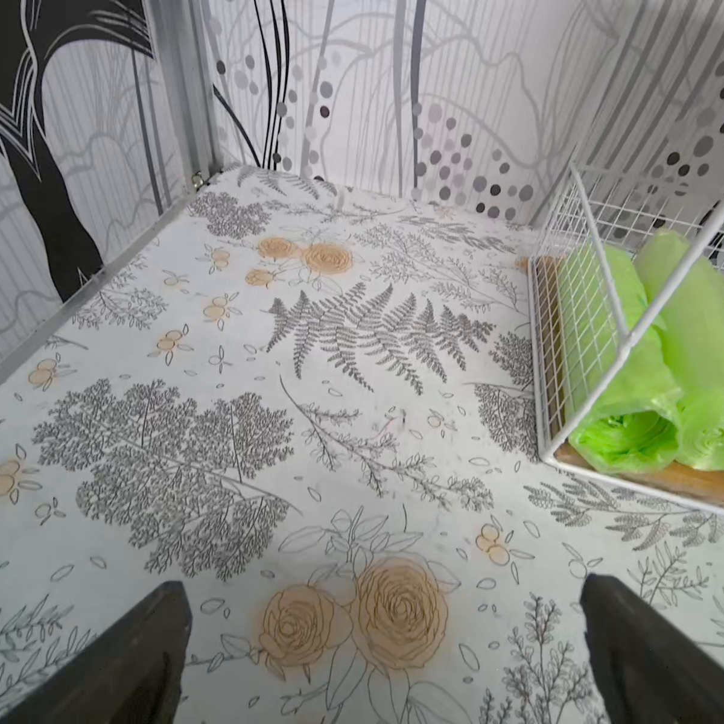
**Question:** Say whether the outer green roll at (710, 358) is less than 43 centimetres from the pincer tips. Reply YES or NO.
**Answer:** YES.

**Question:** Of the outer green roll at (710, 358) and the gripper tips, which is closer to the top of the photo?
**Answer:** The outer green roll at (710, 358).

